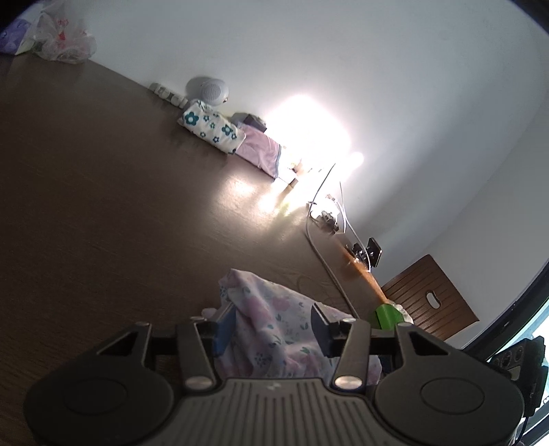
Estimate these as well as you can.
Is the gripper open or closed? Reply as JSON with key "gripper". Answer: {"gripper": "open"}
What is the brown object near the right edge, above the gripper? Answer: a wooden box with an oval hole
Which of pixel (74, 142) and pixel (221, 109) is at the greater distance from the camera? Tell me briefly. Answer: pixel (221, 109)
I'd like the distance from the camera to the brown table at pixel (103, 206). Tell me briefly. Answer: 192 millimetres, roughly.
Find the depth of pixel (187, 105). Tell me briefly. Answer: Roughly 640 millimetres.
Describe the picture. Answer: A black gripper with its fingers apart is at a crumpled pale patterned cloth on a dark brown table, with a patterned box, cables and a wooden box along the far side by a white wall.
